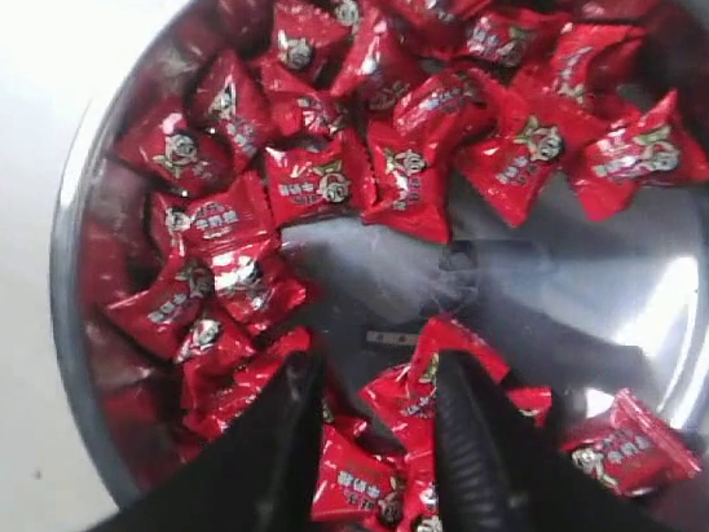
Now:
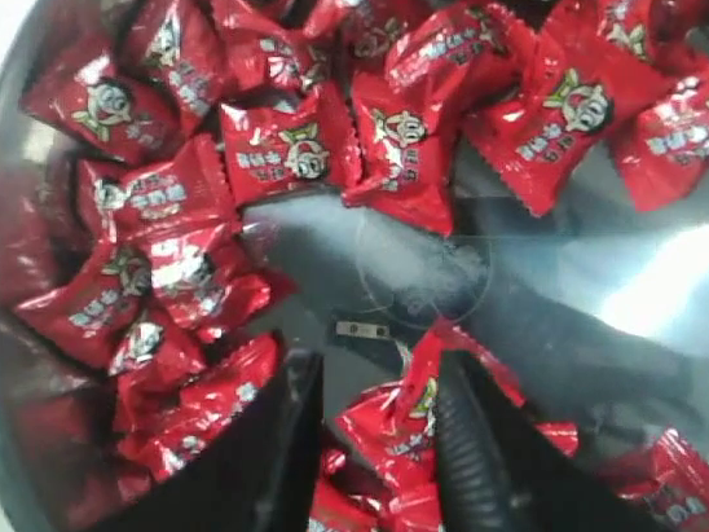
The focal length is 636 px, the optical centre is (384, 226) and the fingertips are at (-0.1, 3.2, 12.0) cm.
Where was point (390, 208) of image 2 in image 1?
[399, 224]
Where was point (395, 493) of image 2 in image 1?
[408, 449]
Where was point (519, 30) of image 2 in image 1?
[493, 88]
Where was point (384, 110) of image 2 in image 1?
[393, 149]
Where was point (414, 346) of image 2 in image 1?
[420, 332]
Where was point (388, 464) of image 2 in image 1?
[402, 426]
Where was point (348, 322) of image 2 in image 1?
[368, 316]
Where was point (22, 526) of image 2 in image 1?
[111, 484]
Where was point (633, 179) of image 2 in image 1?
[584, 197]
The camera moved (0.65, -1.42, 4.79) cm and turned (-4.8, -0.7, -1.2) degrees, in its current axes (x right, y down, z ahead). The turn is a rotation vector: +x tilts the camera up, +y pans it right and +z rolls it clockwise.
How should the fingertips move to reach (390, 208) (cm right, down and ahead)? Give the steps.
In image 1: (399, 224)
Lens distortion: small
With the camera's turn undone = (399, 224) rotated by (4.8, 0.7, 1.2) degrees = (407, 171)
Shift in y = 171 - 208 = -37 px
Pixels from centre = 171 - 226 = -55 px
Depth = (focal length * move down - pixels from centre * move ahead) / shift = (636 * (-1.42) - (-55) * 4.79) / (-37) = (-903.12 - (-263.45)) / (-37) = -639.67 / (-37) = 17.3 cm
Right of the camera = (x - centre x) * depth / focal length = (390 - 384) * 17.3 / 636 = 0.2 cm
Down from the camera = (y - centre y) * depth / focal length = (208 - 226) * 17.3 / 636 = -0.5 cm
From the fingertips = (right, down, depth) - fingertips = (0.2, -0.5, 17.3) - (-0.1, 3.2, 12.0) = (0.3, -3.7, 5.3) cm
Would closing now pinch that exact spot? no
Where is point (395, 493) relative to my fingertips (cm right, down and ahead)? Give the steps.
In image 1: (408, 449)
Lens distortion: small
With the camera's turn undone = (408, 449) rotated by (4.8, 0.7, 1.2) degrees = (411, 391)
Shift in y = 391 - 493 = -102 px
Pixels from centre = 391 - 226 = 165 px
Depth = (focal length * move down - pixels from centre * move ahead) / shift = (636 * (-1.42) - 165 * 4.79) / (-102) = (-903.12 - 790.35) / (-102) = -1693.47 / (-102) = 16.6 cm
Right of the camera = (x - centre x) * depth / focal length = (395 - 384) * 16.6 / 636 = 0.3 cm
Down from the camera = (y - centre y) * depth / focal length = (493 - 226) * 16.6 / 636 = 7.0 cm
From the fingertips = (right, down, depth) - fingertips = (0.3, 7.0, 16.6) - (-0.1, 3.2, 12.0) = (0.4, 3.8, 4.6) cm
Would closing now pinch that exact spot? no
